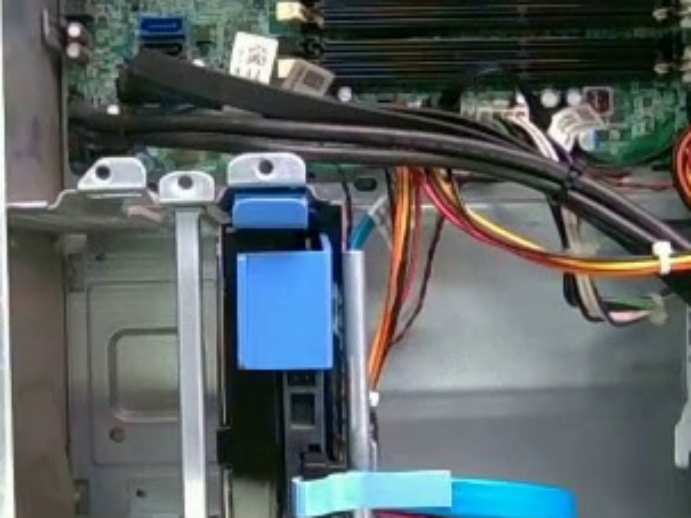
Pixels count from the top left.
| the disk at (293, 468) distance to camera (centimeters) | 20.2 |
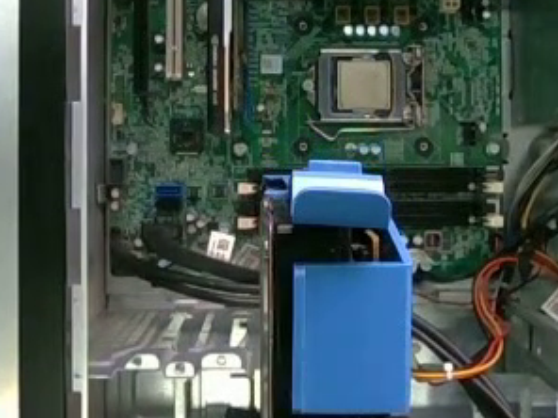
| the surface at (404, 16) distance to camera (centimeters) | 45.0 |
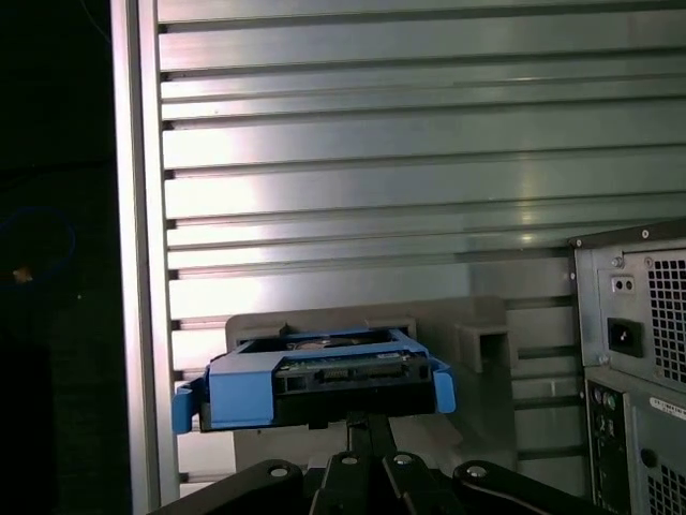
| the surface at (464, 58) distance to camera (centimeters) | 34.2 |
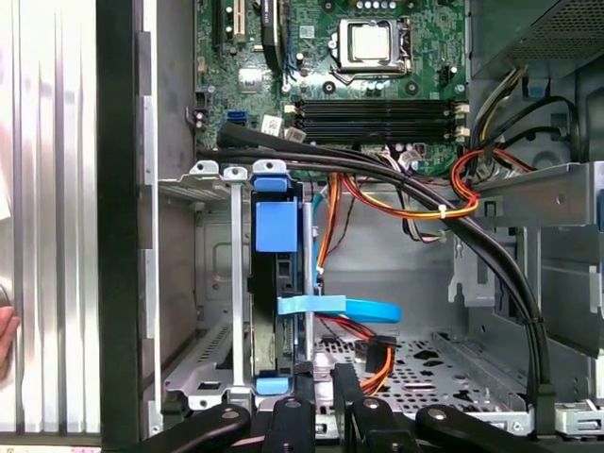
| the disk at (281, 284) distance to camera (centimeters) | 19.8 |
